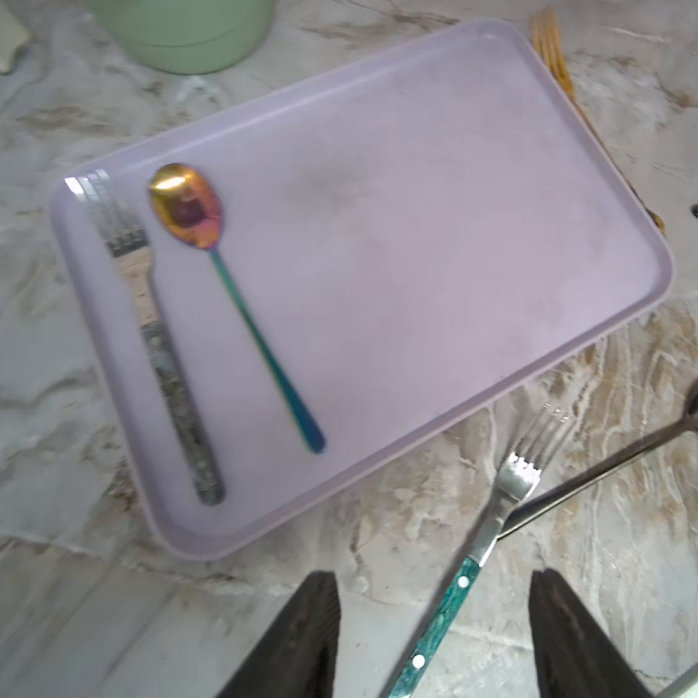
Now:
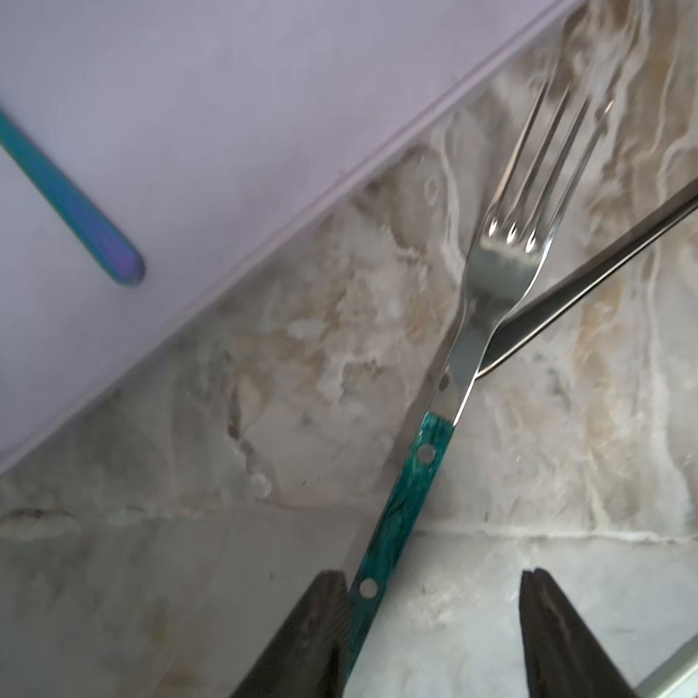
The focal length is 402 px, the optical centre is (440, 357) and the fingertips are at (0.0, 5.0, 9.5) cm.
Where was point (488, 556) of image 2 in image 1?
[488, 655]
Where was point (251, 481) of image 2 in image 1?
[357, 580]
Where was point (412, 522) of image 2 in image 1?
[449, 623]
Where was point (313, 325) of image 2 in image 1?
[408, 492]
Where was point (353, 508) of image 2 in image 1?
[413, 608]
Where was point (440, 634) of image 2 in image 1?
out of view
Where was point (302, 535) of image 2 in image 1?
[380, 620]
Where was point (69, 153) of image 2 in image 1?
[299, 377]
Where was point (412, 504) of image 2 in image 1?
[451, 611]
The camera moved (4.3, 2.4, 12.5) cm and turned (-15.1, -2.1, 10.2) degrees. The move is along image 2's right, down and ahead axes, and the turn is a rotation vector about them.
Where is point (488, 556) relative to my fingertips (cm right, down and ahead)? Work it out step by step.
In image 1: (488, 655)
Lens distortion: small, but non-square pixels can throw off triangulation
Estimated depth ~ 14.3 cm
Right of the camera ~ 1.7 cm
Down from the camera ~ 6.6 cm
From the fingertips = (right, down, depth) - fingertips = (1.7, 6.6, 14.3) - (0.0, 5.0, 9.5) = (1.7, 1.6, 4.8) cm
Is that point where the fingertips would close? no
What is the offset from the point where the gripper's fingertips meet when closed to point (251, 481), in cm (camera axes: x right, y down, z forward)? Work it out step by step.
In image 1: (357, 580)
Lens distortion: small
Without the rotation = (357, 580) rotated by (15.1, 2.1, -10.2) degrees = (407, 465)
Parallax in x = 407 - 251 = 156 px
Pixels from centre = 407 - 440 = -33 px
Depth = (focal length * move right - pixels from centre * move ahead) / parallax = (402 * 4.3 - (-33) * 12.5) / 156 = (1728.6 - (-412.5)) / 156 = 2141.1 / 156 = 13.7 cm
Right of the camera ~ -6.4 cm
Down from the camera ~ 3.9 cm
From the fingertips = (right, down, depth) - fingertips = (-6.4, 3.9, 13.7) - (0.0, 5.0, 9.5) = (-6.4, -1.1, 4.2) cm
Is that point where the fingertips would close? no
